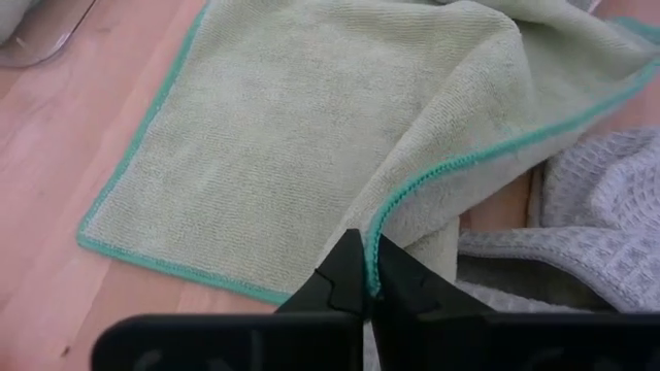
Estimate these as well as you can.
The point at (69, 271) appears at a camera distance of 19 cm.
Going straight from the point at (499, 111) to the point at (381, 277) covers 13 cm.
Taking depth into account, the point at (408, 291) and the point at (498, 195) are 16 cm apart.
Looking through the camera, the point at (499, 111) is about 17 cm away.
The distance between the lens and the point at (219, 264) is 19 cm.
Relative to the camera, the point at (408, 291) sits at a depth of 7 cm.
